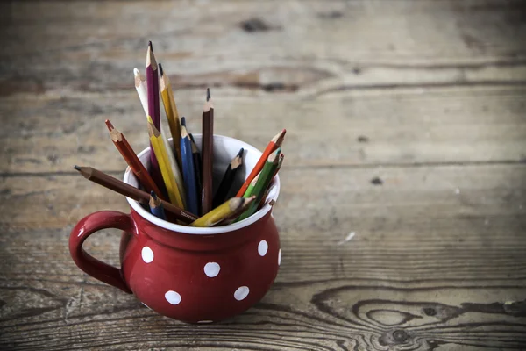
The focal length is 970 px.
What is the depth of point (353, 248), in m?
0.701
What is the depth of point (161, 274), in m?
0.589
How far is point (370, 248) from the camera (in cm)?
70.1
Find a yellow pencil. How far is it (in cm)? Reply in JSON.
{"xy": [171, 112], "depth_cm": 58.9}
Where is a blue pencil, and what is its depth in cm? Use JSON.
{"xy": [188, 172], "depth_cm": 59.3}
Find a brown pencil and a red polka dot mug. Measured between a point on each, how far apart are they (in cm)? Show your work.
Brown pencil: at (207, 154), depth ~ 59.7 cm
Red polka dot mug: at (188, 254), depth ~ 57.9 cm
Difference across the image ~ 6.1 cm
Depth difference = 59.7 - 57.9 = 1.8 cm
Straight-line distance = sqrt(difference across the image**2 + depth difference**2) = sqrt(6.1**2 + 1.8**2) = 6.4 cm
